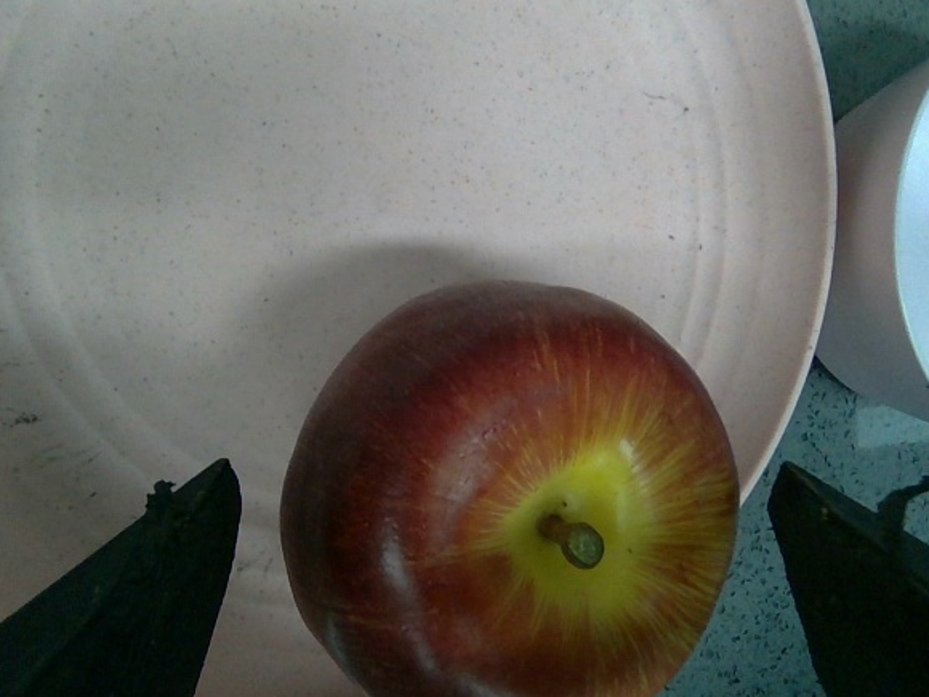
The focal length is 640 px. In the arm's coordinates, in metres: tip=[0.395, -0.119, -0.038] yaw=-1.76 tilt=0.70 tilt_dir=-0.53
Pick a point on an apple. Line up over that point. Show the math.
Apple: pixel (510, 500)
Where the gripper would land: (504, 482)
Gap right in the picture ≈ -0.005 m
Gap up in the picture ≈ -0.002 m
Picture right, in the arm's axes = (cos(yaw), sin(yaw)) = (cos(-1.76), sin(-1.76)) = (-0.188, -0.982)
Picture up, in the arm's axes = (-sin(yaw), cos(yaw)) = (0.982, -0.188)
Move = gap right × picture right + gap up × picture up = -0.005 × (-0.188, -0.982) + (-0.002) × (0.982, -0.188) = (-0.001, 0.005) m
New position = tip + move = (0.395, -0.119) + (-0.001, 0.005) = (0.394, -0.114) m
Length of the move = √((-0.001)² + 0.005²) = 0.005 m
Lined up before moving (within 0.02 m)? 0.005 < 0.02, so yes
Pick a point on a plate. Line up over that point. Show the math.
Plate: pixel (201, 173)
Where the gripper would land: (504, 482)
Gap right in the picture ≈ -0.053 m
Gap up in the picture ≈ 0.064 m
Picture right, in the arm's axes = (cos(yaw), sin(yaw)) = (cos(-1.76), sin(-1.76)) = (-0.188, -0.982)
Picture up, in the arm's axes = (-sin(yaw), cos(yaw)) = (0.982, -0.188)
Move = gap right × picture right + gap up × picture up = -0.053 × (-0.188, -0.982) + 0.064 × (0.982, -0.188) = (0.073, 0.040) m
New position = tip + move = (0.395, -0.119) + (0.073, 0.040) = (0.468, -0.079) m
Length of the move = √(0.073² + 0.040²) = 0.083 m
Lined up before moving (within 0.02 m)? 0.083 ≥ 0.02, so no
